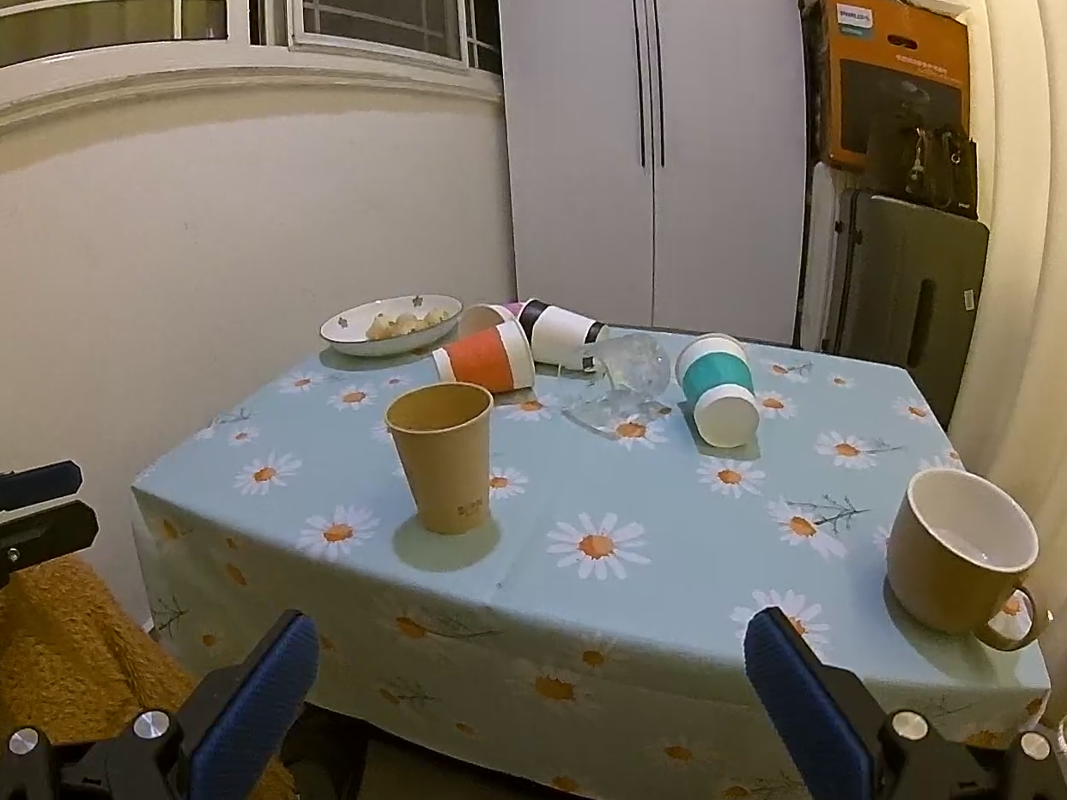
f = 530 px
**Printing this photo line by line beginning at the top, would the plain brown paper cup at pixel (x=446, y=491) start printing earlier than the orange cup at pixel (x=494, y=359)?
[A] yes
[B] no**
[B] no

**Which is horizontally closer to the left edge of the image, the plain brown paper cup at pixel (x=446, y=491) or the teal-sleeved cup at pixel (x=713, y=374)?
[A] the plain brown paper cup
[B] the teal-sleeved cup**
[A] the plain brown paper cup

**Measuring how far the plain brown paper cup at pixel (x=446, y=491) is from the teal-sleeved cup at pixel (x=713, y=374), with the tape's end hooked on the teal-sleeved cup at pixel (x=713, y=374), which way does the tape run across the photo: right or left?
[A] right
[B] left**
[B] left

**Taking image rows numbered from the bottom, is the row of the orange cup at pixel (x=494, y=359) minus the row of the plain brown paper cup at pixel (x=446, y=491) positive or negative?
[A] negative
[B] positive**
[B] positive

